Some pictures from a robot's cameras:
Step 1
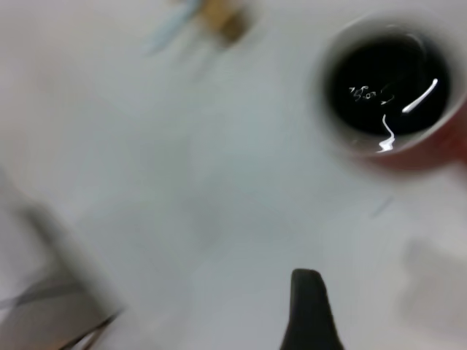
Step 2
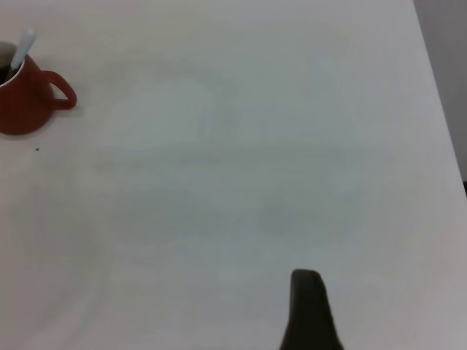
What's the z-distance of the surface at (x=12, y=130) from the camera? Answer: 0.575 m
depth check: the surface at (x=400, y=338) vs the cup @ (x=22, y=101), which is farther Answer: the cup @ (x=22, y=101)
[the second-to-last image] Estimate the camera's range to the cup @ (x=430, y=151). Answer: 0.301 m
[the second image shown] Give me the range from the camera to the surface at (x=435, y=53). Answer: 0.840 m
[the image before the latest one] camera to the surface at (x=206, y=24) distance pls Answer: 0.396 m
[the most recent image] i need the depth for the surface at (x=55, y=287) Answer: 0.484 m
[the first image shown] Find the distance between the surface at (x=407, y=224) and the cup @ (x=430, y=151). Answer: 0.052 m
